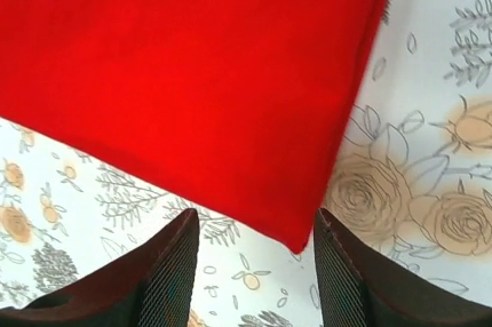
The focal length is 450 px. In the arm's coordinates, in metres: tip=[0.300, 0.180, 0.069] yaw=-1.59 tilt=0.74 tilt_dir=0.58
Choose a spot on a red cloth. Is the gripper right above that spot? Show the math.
Red cloth: at (179, 29)
Where the gripper would land: (309, 177)
Offset right in the picture ≈ -0.064 m
Offset up in the picture ≈ 0.061 m
Picture right, in the arm's axes = (cos(yaw), sin(yaw)) = (cos(-1.59), sin(-1.59)) = (-0.019, -1.000)
Picture up, in the arm's axes = (-sin(yaw), cos(yaw)) = (1.000, -0.019)
Move = offset right × picture right + offset up × picture up = -0.064 × (-0.019, -1.000) + 0.061 × (1.000, -0.019) = (0.062, 0.063) m
Goal = tip + move = (0.300, 0.180) + (0.062, 0.063) = (0.362, 0.243) m
Length of the move = √(0.062² + 0.063²) = 0.088 m
Lined up (within 0.02 m)? 0.088 ≥ 0.02, so no
